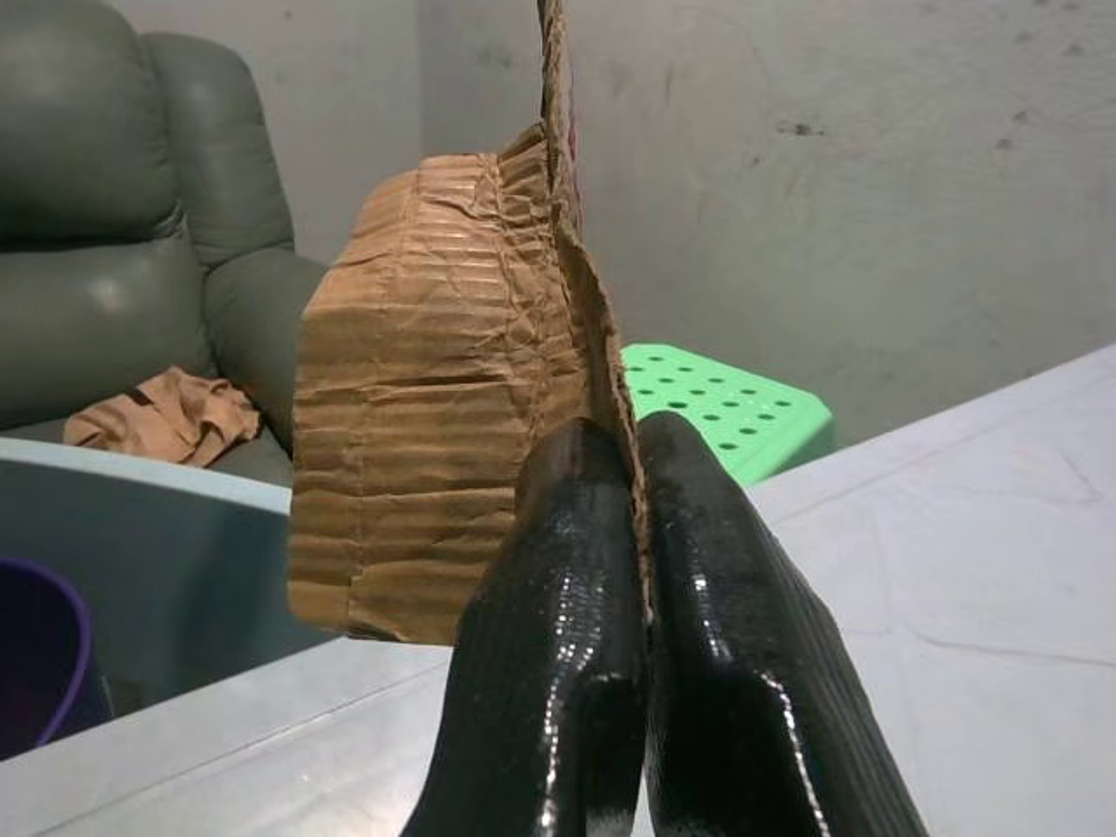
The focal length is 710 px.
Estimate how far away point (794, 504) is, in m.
0.317
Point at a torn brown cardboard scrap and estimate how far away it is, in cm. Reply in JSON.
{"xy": [459, 332], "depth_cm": 14.3}
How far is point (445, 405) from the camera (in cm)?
13.7
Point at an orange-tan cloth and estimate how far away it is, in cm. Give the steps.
Location: (183, 419)
Edge pixels: (102, 402), (259, 429)
Apparent size = sqrt((259 - 102)^2 + (429 - 402)^2) = 159 px
Physical size: about 21.3 cm
Depth = focal length * physical size / apparent size = 710 * 21.3 / 159 = 95.1 cm
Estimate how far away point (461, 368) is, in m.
0.139
